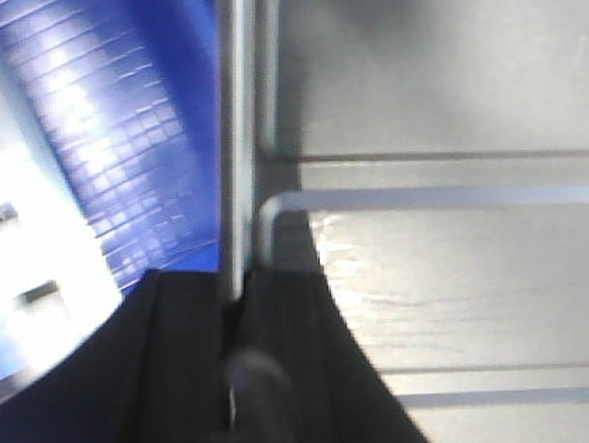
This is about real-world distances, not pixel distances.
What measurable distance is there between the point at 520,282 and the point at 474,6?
5.6 cm

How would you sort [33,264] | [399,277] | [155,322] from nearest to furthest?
[155,322] < [399,277] < [33,264]

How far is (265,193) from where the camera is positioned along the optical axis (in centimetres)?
11.8

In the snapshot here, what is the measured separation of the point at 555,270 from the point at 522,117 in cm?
3.4

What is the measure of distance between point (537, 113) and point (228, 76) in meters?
0.055

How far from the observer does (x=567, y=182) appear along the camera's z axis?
0.133 meters

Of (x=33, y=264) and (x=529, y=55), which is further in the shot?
(x=33, y=264)

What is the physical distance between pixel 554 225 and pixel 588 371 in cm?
3.8

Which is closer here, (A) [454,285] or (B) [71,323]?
(A) [454,285]

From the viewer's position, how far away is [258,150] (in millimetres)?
116

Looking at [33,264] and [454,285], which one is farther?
[33,264]

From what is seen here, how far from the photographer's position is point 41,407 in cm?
7.1

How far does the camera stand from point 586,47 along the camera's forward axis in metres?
0.121

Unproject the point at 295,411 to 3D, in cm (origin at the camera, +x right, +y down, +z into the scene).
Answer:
(0.0, 2.1, 7.8)

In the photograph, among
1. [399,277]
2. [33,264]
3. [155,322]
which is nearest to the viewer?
[155,322]

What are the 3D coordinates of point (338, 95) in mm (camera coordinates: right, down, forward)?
(8, -21, 116)

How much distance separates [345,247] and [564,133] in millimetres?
43

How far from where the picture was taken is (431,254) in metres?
0.136

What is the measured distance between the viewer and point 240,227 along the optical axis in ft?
0.366

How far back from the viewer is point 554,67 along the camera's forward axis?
0.121m

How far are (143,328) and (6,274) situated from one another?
19.9 centimetres

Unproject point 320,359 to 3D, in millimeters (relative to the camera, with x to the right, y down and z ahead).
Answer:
(3, 17, 89)

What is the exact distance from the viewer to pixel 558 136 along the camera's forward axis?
127 mm
